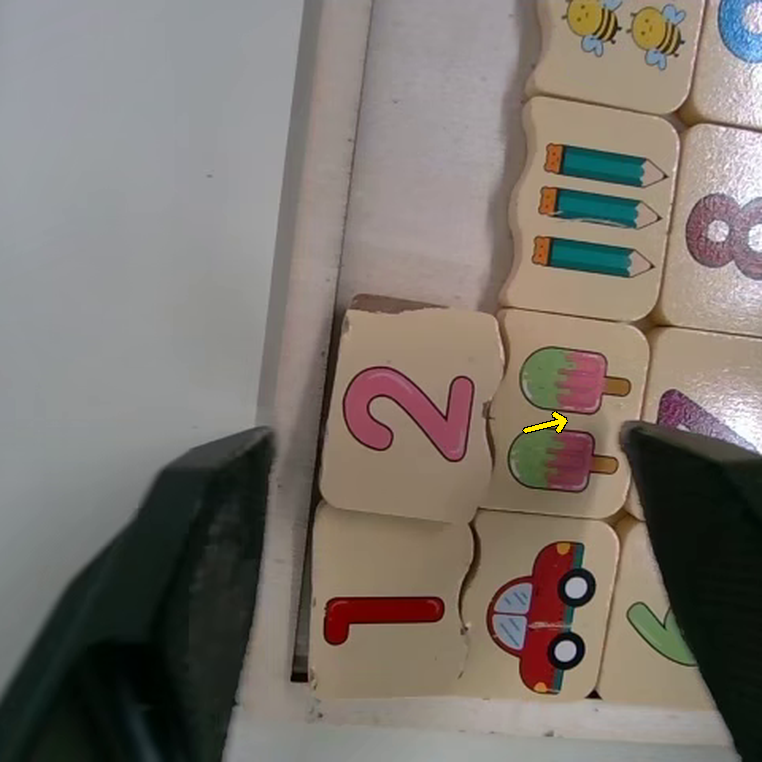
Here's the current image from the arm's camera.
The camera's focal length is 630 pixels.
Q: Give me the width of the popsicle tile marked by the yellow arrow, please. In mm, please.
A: Just about 24mm.
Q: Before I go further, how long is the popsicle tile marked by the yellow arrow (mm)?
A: Roughly 35mm.
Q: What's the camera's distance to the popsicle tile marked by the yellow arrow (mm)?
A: 110mm, roughly.
